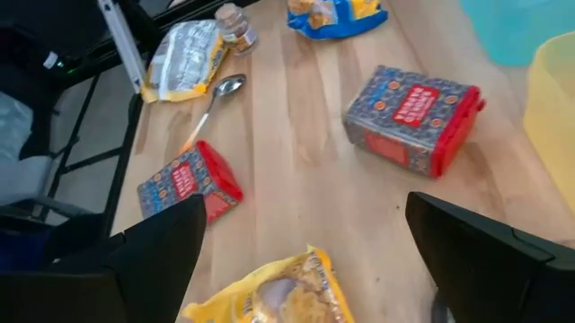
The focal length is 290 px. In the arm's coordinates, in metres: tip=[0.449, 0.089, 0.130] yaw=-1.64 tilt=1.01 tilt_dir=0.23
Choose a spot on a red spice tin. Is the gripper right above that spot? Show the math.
Red spice tin: pixel (410, 116)
Going straight down, the gripper lands at: (378, 278)
Gap right in the image ≈ 0.049 m
Gap up in the image ≈ 0.102 m
Image right, in the arm's axes = (cos(yaw), sin(yaw)) = (cos(-1.64), sin(-1.64)) = (-0.069, -0.998)
Image up, in the arm's axes = (-sin(yaw), cos(yaw)) = (0.998, -0.069)
Move = gap right × image right + gap up × image up = 0.049 × (-0.069, -0.998) + 0.102 × (0.998, -0.069) = (0.098, -0.056) m
Goal = tip + move = (0.449, 0.089) + (0.098, -0.056) = (0.547, 0.033) m
Distance to move = √(0.098² + (-0.056)²) = 0.113 m
Lined up (within 0.02 m)? 0.113 ≥ 0.02, so no
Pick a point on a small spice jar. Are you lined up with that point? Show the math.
Small spice jar: pixel (236, 30)
Going straight down, the gripper lands at: (378, 278)
Gap right in the image ≈ -0.119 m
Gap up in the image ≈ 0.306 m
Image right, in the arm's axes = (cos(yaw), sin(yaw)) = (cos(-1.64), sin(-1.64)) = (-0.069, -0.998)
Image up, in the arm's axes = (-sin(yaw), cos(yaw)) = (0.998, -0.069)
Move = gap right × image right + gap up × image up = -0.119 × (-0.069, -0.998) + 0.306 × (0.998, -0.069) = (0.314, 0.098) m
Goal = tip + move = (0.449, 0.089) + (0.314, 0.098) = (0.763, 0.187) m
Distance to move = √(0.314² + 0.098²) = 0.329 m
Lined up (within 0.02 m)? 0.329 ≥ 0.02, so no
